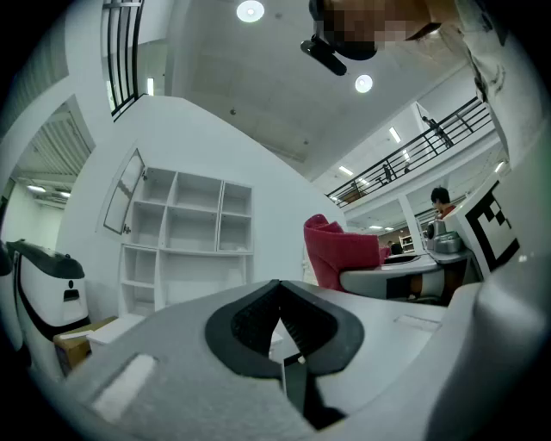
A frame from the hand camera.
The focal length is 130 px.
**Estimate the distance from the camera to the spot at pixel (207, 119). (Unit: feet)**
5.0 feet

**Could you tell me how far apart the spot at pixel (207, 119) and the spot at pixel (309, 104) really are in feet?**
11.5 feet

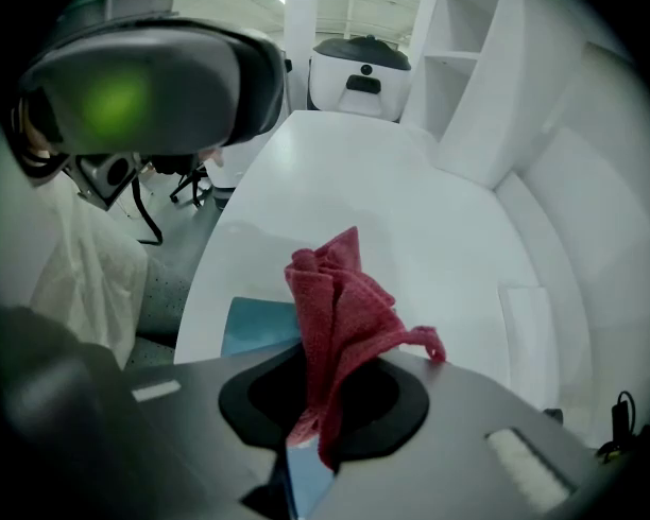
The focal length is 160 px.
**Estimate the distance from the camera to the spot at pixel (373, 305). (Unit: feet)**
0.3 feet

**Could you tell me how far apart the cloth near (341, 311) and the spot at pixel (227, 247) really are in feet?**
0.5 feet

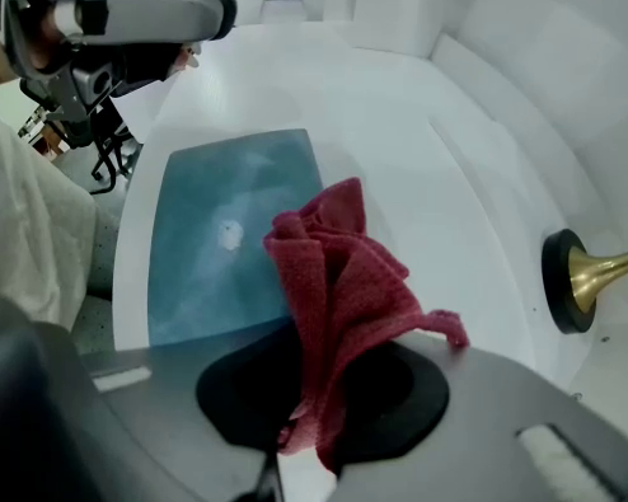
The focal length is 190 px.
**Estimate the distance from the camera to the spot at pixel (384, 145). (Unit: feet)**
0.6 feet

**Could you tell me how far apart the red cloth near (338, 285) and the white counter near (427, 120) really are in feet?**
0.9 feet

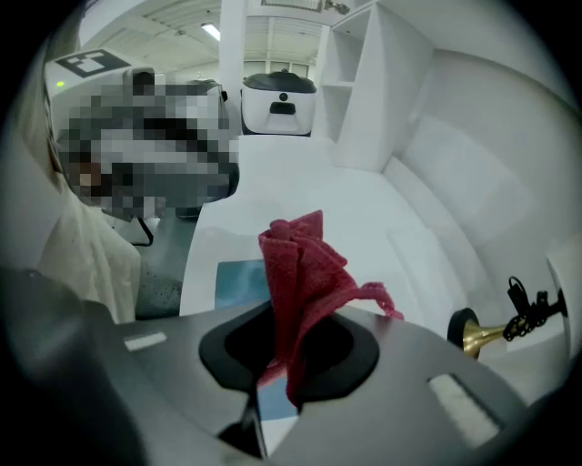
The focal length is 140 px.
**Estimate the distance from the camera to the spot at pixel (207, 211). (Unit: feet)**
0.8 feet

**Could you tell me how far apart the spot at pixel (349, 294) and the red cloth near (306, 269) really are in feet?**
0.1 feet

